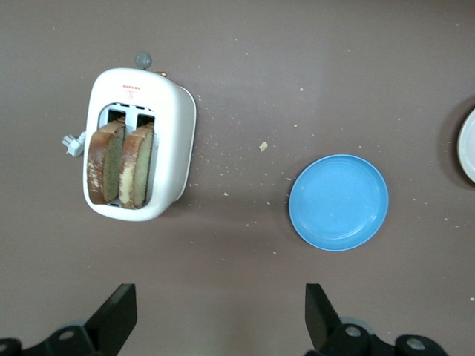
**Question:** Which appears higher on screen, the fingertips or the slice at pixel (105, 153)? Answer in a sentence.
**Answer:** In the picture, the slice at pixel (105, 153) appears higher than the fingertips.

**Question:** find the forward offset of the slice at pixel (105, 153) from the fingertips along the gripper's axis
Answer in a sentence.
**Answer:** The along-axis distance from the fingertips to the slice at pixel (105, 153) works out to 19.1 cm.

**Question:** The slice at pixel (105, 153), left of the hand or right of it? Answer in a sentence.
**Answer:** Compared with the jaws, the slice at pixel (105, 153) is off to the left.

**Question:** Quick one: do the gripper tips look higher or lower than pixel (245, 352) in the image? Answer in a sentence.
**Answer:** In the image, the gripper tips appear higher than pixel (245, 352).

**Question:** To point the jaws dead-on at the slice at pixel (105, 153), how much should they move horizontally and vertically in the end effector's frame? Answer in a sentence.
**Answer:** The in-plane displacement from the gripper axis to the slice at pixel (105, 153) amounts to 15.4 cm to the left and 7.9 cm up.

